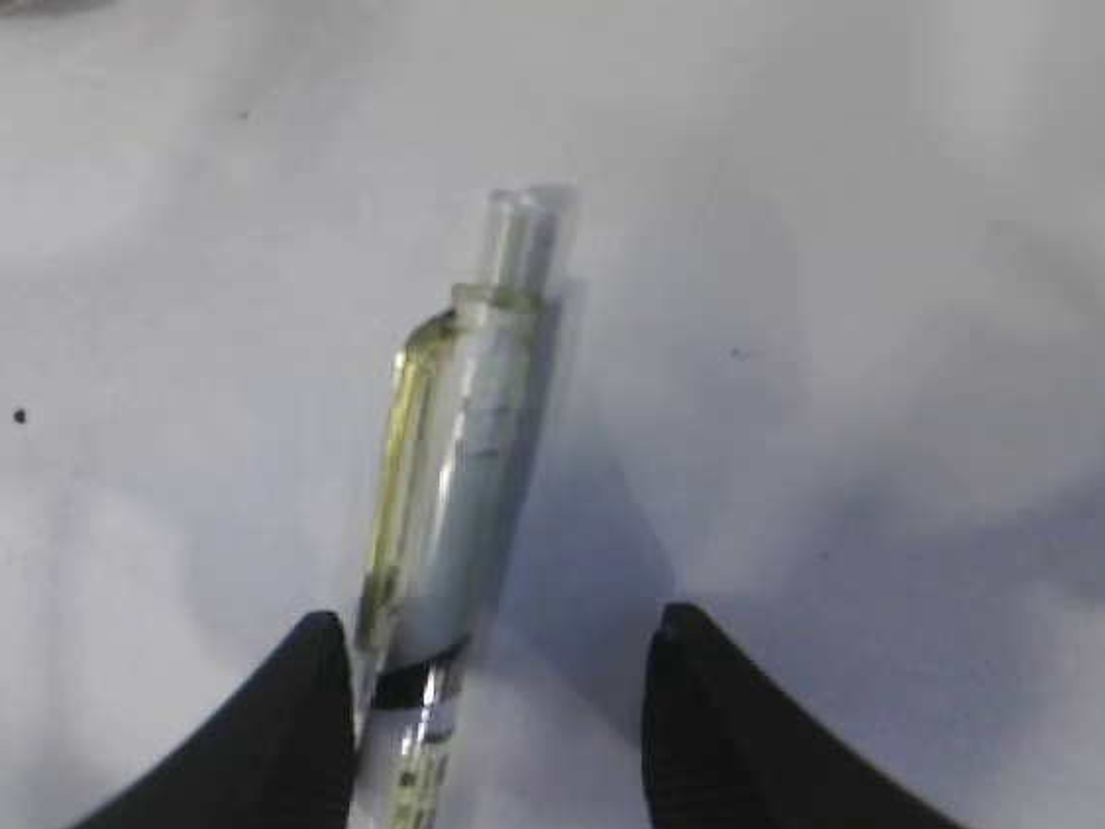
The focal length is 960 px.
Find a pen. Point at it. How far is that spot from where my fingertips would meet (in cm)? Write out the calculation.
Where the fingertips would meet: pixel (492, 636), depth: about 12.1 cm
Pen: pixel (466, 364), depth: about 11.5 cm
Forward = object depth - fingertip depth = 11.5 - 12.1 = -0.6 cm
Right of the fingertips: about -0.3 cm
Down from the fingertips: about -3.4 cm
Distance = sqrt(forward^2 + right^2 + down^2) = sqrt((-0.6)^2 + (-0.3)^2 + (-3.4)^2) = 3.5 cm
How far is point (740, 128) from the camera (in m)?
0.110
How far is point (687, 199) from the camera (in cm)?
11.2
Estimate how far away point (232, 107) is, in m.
0.119
